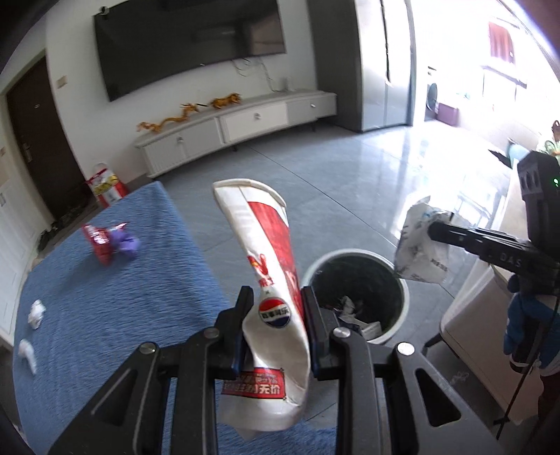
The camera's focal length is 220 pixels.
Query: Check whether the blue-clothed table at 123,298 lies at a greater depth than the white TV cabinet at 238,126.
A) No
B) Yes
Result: A
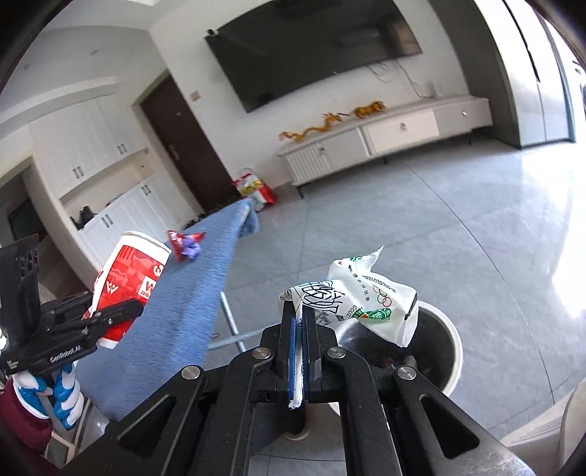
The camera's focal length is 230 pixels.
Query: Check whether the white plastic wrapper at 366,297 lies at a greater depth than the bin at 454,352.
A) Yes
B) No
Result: B
